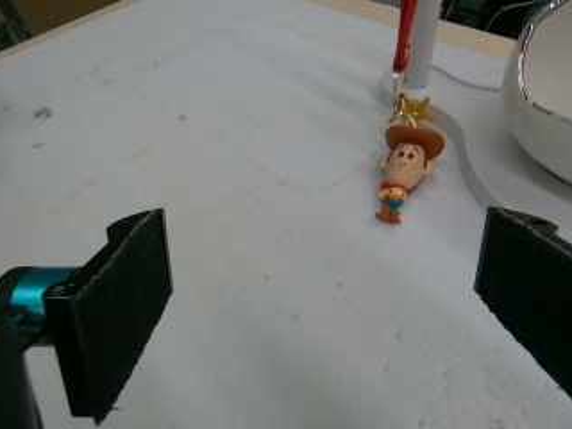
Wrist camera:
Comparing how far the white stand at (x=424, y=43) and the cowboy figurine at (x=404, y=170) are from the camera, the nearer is the cowboy figurine.
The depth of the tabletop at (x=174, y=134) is 34.0 cm.
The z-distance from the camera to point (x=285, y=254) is 24.5 cm.
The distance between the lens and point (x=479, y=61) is 36.2 cm.
